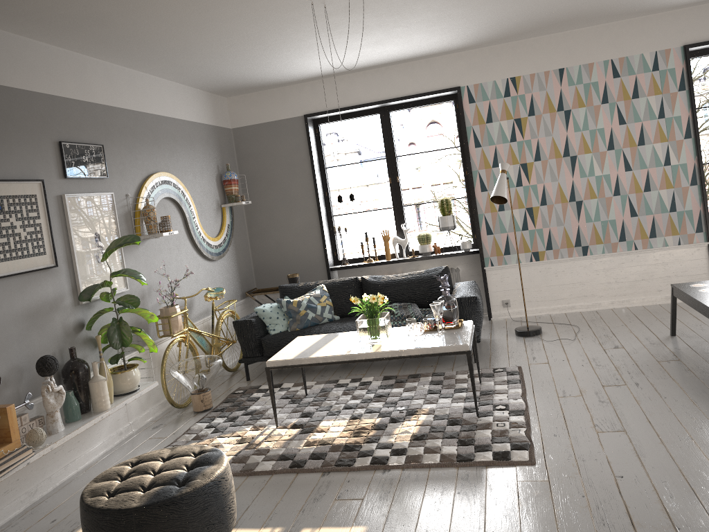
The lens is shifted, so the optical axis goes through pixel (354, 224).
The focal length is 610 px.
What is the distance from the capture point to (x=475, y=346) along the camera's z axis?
4.70 m

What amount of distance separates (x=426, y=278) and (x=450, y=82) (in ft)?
7.58

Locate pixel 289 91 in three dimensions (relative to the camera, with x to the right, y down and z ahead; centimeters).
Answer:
(-77, -156, 724)

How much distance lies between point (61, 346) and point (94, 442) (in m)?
0.76

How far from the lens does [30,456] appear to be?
3428 mm

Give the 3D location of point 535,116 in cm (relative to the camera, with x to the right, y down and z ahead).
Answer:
(196, -116, 664)

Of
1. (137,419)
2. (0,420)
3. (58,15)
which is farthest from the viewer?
(137,419)

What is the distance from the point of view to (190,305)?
234 inches

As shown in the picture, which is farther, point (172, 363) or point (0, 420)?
point (172, 363)

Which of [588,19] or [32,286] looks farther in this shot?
[588,19]

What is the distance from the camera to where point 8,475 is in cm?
328

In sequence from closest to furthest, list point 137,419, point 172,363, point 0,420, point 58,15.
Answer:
point 0,420 → point 58,15 → point 137,419 → point 172,363

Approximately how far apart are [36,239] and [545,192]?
4953mm

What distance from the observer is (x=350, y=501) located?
10.5 feet

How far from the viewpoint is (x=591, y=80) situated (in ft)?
21.3

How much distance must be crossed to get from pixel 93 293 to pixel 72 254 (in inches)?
15.1

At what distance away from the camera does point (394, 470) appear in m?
3.48

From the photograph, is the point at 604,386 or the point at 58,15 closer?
the point at 58,15

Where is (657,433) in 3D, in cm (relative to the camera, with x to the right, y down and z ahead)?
(171, 119, 347)

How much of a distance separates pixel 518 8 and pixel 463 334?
293 centimetres

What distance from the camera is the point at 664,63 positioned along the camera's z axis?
6.32m

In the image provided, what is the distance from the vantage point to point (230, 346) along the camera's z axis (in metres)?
6.66

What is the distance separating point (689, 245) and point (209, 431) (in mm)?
5072
